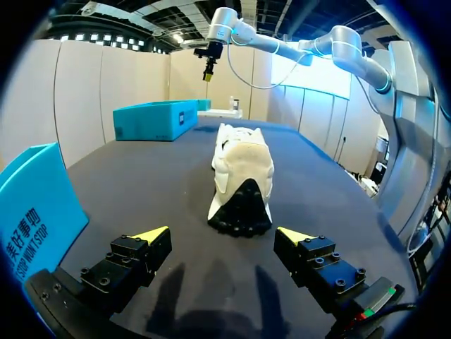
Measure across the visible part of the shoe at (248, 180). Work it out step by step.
Actual size ≈ 7.1 cm
Endpoints: (214, 178), (272, 182)
Size in the image = sqrt((272 - 214)^2 + (182 - 178)^2) = 58 px
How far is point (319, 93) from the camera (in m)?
1.585
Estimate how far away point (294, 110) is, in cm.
195.1
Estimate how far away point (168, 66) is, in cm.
228.3
